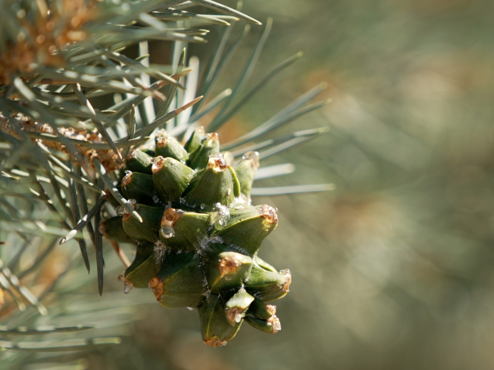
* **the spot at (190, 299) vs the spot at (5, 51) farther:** the spot at (190, 299)
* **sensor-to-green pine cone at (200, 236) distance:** 156 mm
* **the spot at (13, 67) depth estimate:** 139 mm
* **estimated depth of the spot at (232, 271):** 151 mm
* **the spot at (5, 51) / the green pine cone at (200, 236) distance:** 55 mm
